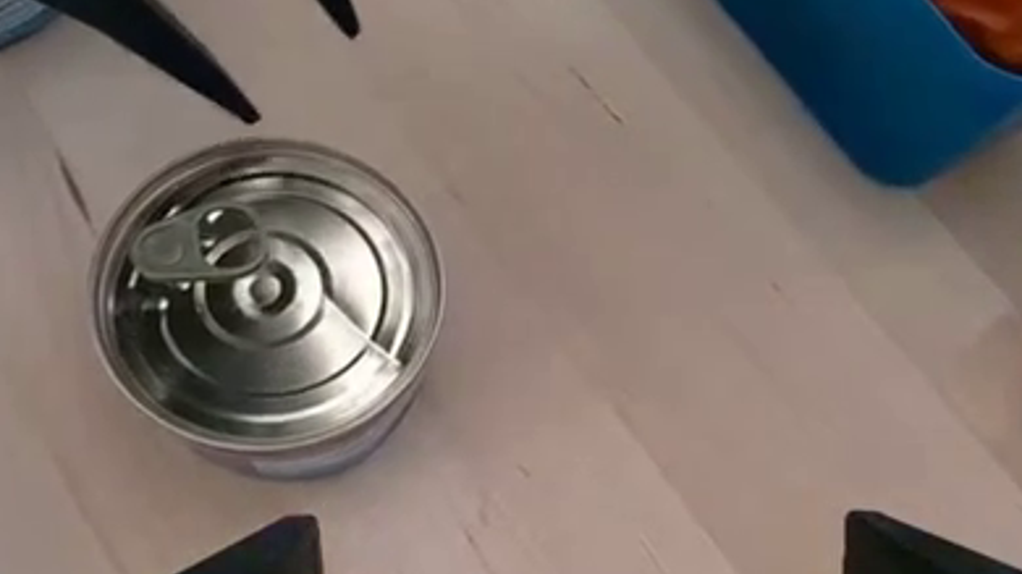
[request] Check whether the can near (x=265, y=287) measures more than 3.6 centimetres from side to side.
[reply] Yes.
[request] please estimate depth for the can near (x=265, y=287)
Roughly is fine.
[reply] 21 centimetres.
